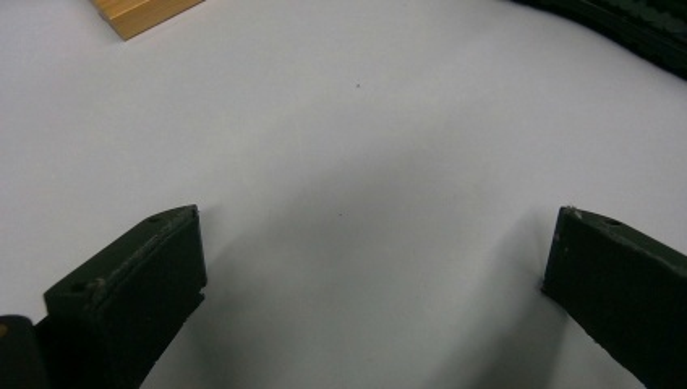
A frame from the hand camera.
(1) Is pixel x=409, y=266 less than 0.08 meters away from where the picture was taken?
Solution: no
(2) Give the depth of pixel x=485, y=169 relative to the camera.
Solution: 0.114 meters
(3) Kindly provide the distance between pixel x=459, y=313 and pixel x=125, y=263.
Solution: 0.080 meters
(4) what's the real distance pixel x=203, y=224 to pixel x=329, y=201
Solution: 0.039 meters
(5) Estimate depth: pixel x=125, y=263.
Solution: 0.060 meters
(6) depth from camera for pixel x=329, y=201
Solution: 0.109 meters
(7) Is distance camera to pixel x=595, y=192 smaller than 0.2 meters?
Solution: yes
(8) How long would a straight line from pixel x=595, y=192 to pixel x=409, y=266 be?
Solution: 0.065 meters
